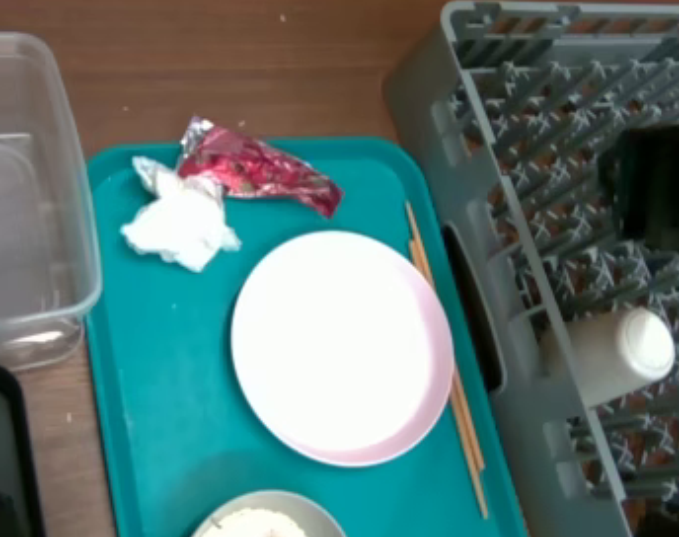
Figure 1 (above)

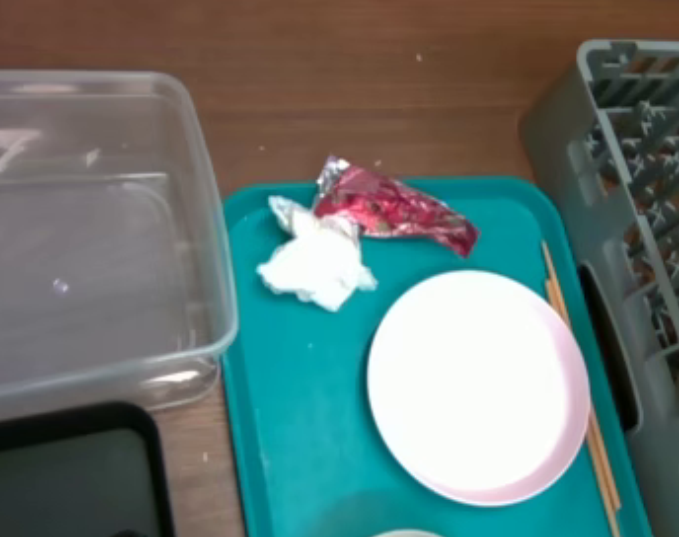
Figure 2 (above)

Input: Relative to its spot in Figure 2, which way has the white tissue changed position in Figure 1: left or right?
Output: left
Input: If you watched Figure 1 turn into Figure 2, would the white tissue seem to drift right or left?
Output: right
